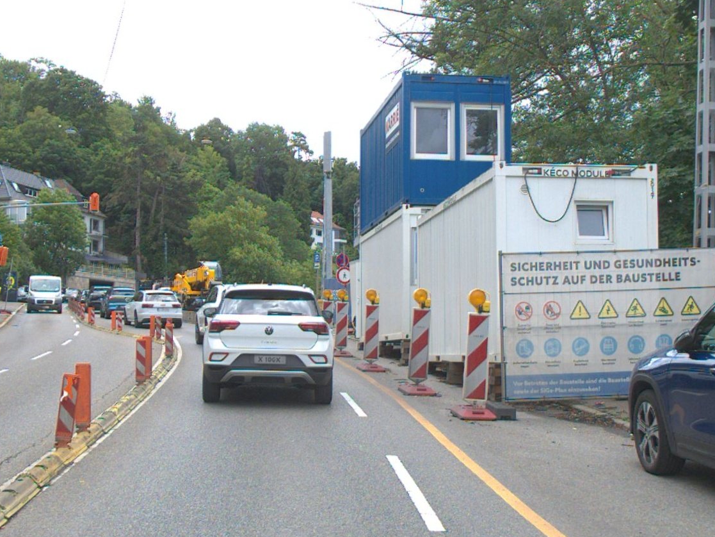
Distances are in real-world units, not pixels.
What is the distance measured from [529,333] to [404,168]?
331 inches

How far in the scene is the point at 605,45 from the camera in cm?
2400

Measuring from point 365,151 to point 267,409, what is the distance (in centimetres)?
1583

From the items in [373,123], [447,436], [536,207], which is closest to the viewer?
[447,436]

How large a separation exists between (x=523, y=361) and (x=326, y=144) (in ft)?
129

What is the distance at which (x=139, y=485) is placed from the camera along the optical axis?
315 inches

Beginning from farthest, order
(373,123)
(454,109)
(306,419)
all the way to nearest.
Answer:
(373,123) → (454,109) → (306,419)

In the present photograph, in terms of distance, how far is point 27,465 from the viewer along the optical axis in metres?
8.84

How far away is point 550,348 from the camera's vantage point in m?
13.2

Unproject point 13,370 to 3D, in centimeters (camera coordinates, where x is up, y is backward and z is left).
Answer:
(-186, -1939, 657)

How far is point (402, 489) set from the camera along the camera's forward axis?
8.10 meters

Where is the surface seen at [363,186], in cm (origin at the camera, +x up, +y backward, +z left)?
(215, -2855, -17)

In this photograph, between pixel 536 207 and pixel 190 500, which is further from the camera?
pixel 536 207

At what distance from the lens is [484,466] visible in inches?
367

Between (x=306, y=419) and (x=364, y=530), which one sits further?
(x=306, y=419)

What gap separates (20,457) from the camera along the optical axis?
914cm

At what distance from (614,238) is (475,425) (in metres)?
4.29

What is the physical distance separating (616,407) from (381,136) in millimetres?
13259

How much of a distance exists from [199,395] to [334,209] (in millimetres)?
37597

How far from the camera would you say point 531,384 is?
43.2ft

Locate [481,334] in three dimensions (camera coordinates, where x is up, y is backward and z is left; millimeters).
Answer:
(-791, -13022, -1546)

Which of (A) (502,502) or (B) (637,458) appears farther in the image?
(B) (637,458)

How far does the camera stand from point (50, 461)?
8.78 meters
